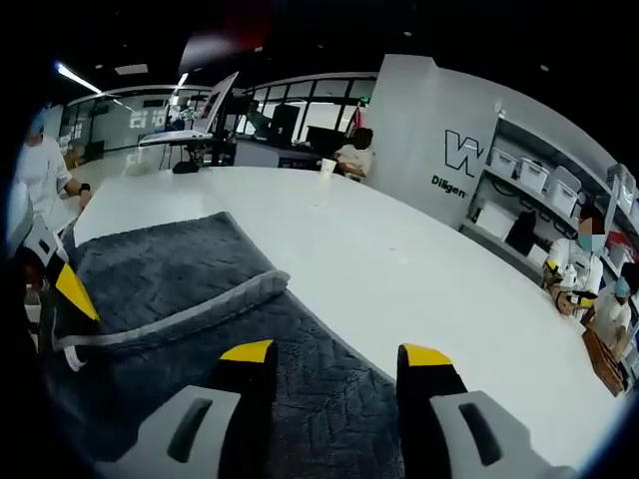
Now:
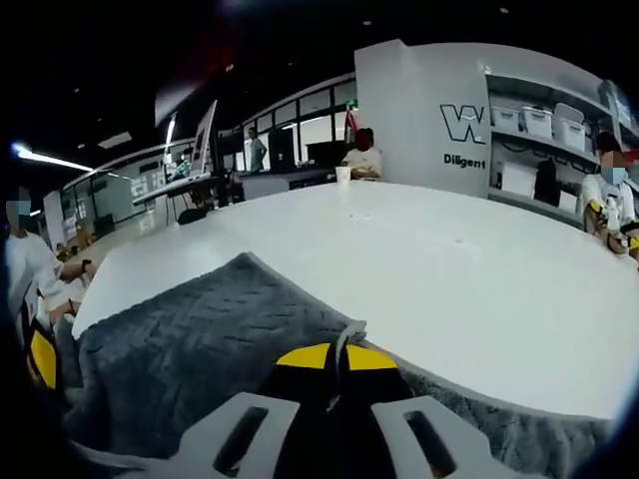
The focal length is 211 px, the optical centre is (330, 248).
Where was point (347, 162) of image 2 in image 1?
[340, 154]
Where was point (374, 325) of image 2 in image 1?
[296, 280]
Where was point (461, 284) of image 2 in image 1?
[373, 277]
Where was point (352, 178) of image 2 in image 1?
[337, 172]
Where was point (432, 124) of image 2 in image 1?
[432, 144]
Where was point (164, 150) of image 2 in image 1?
[173, 91]
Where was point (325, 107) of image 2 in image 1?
[339, 96]
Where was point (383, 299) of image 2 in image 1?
[309, 268]
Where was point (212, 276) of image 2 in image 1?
[197, 222]
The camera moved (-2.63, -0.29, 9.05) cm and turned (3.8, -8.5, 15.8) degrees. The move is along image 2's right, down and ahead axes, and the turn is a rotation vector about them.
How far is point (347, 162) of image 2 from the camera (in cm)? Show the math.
Same point in image 1: (340, 154)
Lens distortion: too large to triangulate
Estimated depth ≈ 228.8 cm
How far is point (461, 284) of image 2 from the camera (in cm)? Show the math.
Same point in image 1: (373, 277)
Lens distortion: too large to triangulate
Estimated depth ≈ 20.1 cm
